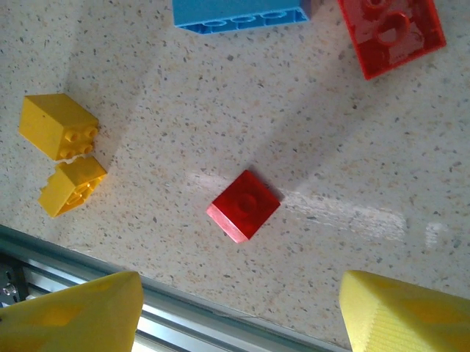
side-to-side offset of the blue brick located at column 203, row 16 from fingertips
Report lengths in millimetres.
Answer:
Left: 18 millimetres
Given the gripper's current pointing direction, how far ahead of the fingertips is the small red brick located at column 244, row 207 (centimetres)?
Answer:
8.3 centimetres
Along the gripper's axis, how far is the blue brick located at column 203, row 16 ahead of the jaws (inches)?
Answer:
3.5 inches
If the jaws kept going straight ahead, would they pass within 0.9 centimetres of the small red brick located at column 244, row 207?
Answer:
No
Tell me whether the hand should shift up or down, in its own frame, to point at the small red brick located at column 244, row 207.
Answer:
Down
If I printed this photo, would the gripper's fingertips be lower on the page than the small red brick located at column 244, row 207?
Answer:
Yes
